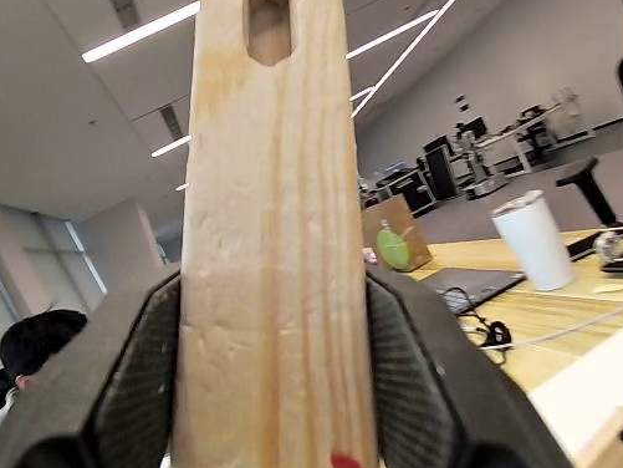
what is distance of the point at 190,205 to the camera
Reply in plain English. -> The point at 190,205 is at a depth of 84 millimeters.
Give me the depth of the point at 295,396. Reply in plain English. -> From where the picture was taken, the point at 295,396 is about 71 millimeters away.
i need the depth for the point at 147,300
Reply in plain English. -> Relative to the camera, the point at 147,300 sits at a depth of 68 millimeters.
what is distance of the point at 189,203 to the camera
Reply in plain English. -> The point at 189,203 is at a depth of 84 millimeters.
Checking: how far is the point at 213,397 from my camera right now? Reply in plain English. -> The photo places the point at 213,397 at a depth of 72 millimeters.
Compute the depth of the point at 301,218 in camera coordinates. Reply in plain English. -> Looking through the camera, the point at 301,218 is about 82 millimeters away.
